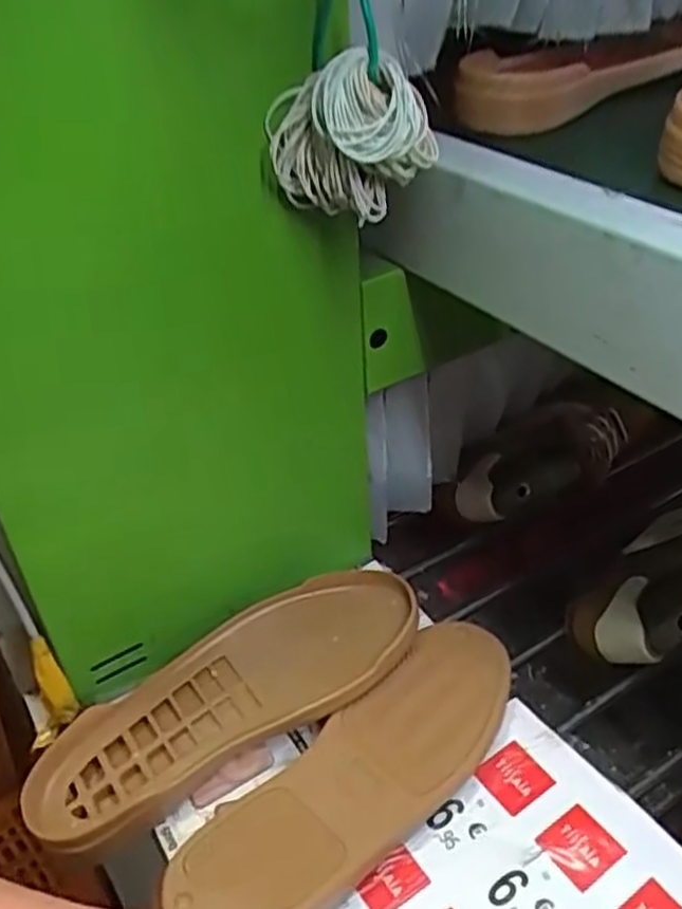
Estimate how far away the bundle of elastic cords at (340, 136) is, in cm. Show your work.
Edge pixels: (282, 191), (420, 94)
Physical span ≈ 9.1 cm
Span in pixels = √((420 − 282)² + (191 − 94)²) = 169 px
Focal length ≈ 790 px
Depth = focal length × physical span / span in pixels = 790 × 9.1 / 169 = 42.5 cm
